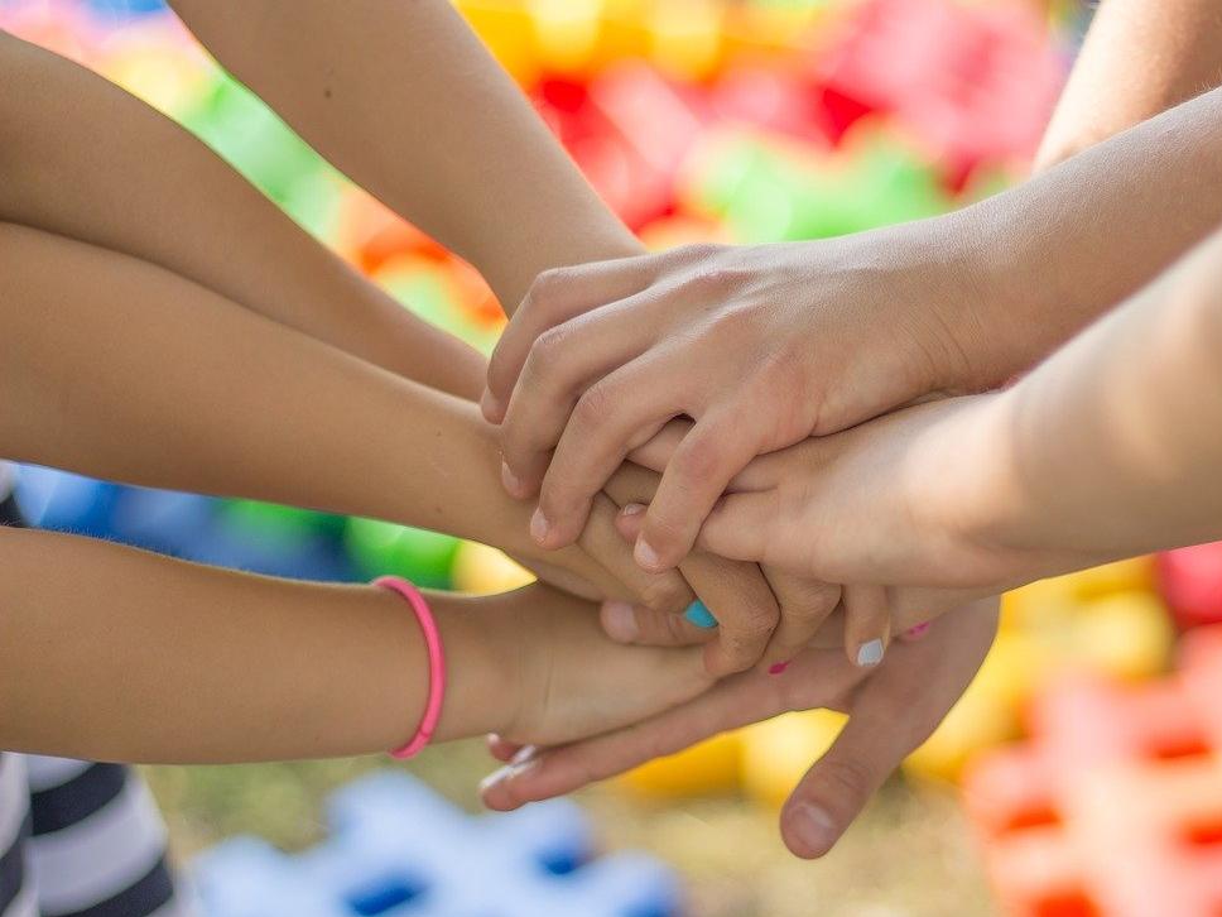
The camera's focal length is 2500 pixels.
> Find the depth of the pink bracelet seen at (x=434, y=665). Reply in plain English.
The estimated depth of the pink bracelet seen at (x=434, y=665) from the camera is 80.9 centimeters.
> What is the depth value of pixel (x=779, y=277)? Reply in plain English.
From where the picture was taken, pixel (x=779, y=277) is about 80.5 centimeters away.
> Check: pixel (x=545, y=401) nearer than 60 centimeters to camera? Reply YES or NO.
NO
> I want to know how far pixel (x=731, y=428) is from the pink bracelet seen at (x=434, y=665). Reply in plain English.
Taking depth into account, pixel (x=731, y=428) and the pink bracelet seen at (x=434, y=665) are 12.6 centimeters apart.
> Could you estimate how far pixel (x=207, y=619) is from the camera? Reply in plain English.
The scene depth at pixel (x=207, y=619) is 77.0 centimeters.
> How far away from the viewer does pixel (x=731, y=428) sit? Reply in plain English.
In this image, the depth of pixel (x=731, y=428) is roughly 78.3 centimeters.
